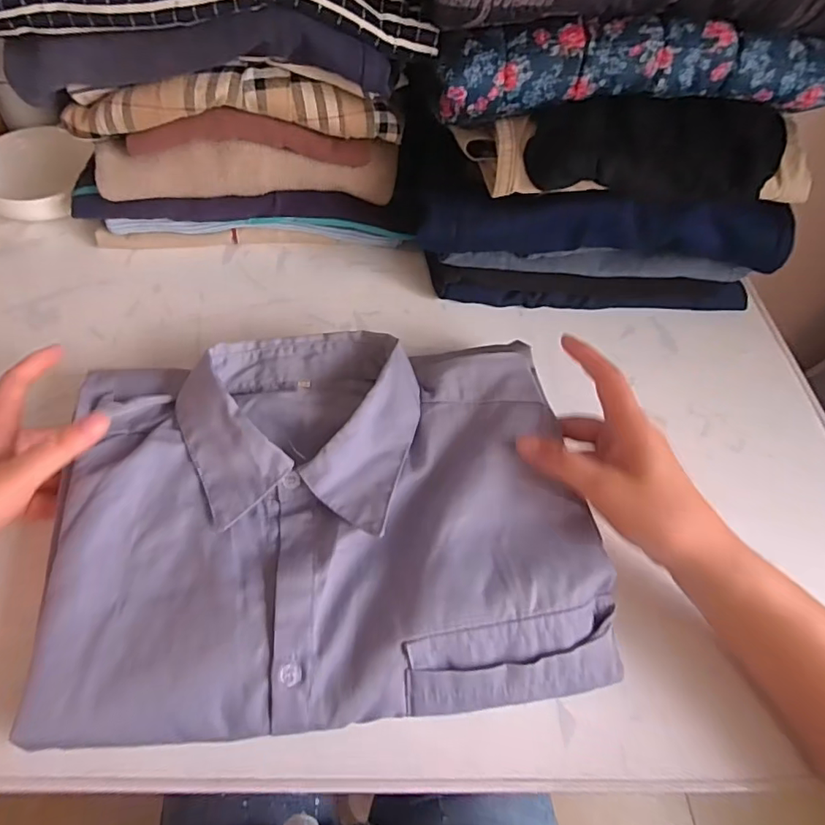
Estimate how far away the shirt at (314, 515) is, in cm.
32.8
